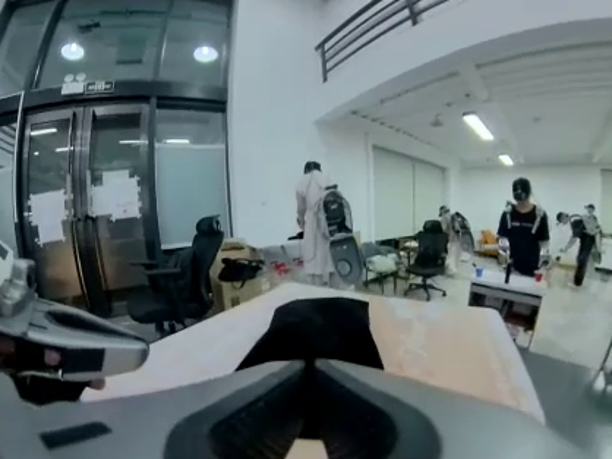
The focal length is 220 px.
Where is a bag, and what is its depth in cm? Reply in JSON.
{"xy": [237, 270], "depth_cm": 187.4}
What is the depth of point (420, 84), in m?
2.12
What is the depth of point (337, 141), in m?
3.12
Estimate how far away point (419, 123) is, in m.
3.31
